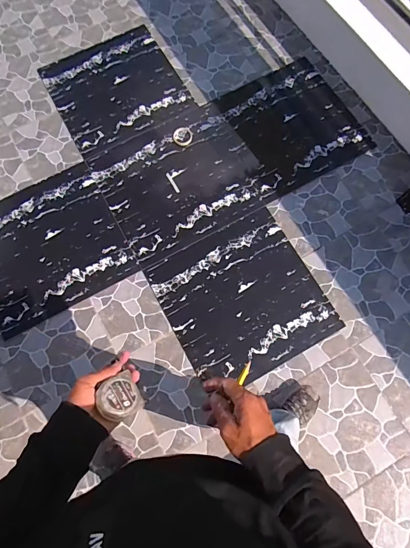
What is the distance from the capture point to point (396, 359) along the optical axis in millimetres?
1333

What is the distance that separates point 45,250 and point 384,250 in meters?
1.400

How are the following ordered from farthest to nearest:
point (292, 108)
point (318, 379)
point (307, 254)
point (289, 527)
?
point (292, 108)
point (307, 254)
point (318, 379)
point (289, 527)

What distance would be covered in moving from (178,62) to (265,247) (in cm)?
102.0

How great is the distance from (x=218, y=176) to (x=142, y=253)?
476 millimetres

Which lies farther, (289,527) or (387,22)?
(387,22)

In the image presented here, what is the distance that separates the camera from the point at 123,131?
1.614 m

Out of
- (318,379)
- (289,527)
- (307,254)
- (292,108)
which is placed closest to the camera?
(289,527)

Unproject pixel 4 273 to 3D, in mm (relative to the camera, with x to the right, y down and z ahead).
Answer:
(-815, -1, 1422)

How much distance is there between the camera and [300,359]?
1.326 m

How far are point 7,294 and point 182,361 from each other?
0.755 meters

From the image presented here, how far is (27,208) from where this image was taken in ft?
4.920

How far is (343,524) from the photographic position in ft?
1.249

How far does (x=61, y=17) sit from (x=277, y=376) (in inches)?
78.20

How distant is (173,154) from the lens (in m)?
1.581

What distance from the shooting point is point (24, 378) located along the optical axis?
52.31 inches

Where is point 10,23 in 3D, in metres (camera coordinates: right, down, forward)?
(-0.978, -1.255, 1.753)

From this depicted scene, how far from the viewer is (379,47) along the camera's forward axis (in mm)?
1565

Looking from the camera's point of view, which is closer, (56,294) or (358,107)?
(56,294)

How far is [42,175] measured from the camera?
5.087 ft

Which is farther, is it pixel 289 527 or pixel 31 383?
pixel 31 383

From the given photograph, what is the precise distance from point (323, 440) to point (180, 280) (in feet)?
2.595

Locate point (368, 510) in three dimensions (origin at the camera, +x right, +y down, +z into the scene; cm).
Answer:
(55.6, 80.6, 118.9)
